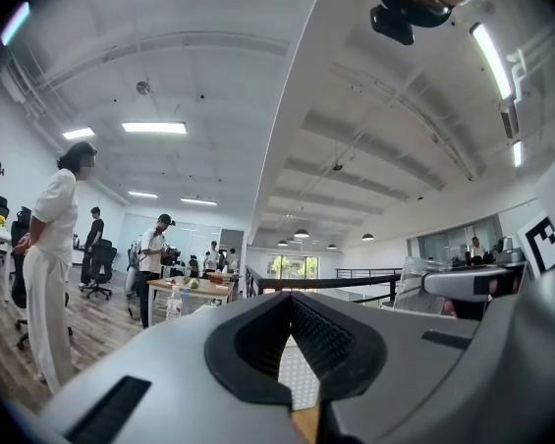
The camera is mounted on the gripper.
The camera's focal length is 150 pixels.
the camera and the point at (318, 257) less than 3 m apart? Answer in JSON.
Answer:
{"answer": false}
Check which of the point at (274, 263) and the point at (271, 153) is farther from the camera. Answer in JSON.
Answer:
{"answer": "point at (274, 263)"}
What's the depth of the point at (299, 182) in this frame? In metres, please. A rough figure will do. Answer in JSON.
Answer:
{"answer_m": 4.6}
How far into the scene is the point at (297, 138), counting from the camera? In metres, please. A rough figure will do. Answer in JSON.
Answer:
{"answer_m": 3.0}
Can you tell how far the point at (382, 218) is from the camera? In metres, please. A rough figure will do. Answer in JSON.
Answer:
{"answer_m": 5.9}
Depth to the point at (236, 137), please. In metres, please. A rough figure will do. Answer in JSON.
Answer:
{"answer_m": 2.9}
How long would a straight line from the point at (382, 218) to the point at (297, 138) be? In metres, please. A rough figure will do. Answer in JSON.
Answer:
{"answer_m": 5.5}
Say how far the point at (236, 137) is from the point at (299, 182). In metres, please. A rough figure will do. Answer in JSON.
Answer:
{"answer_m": 2.4}
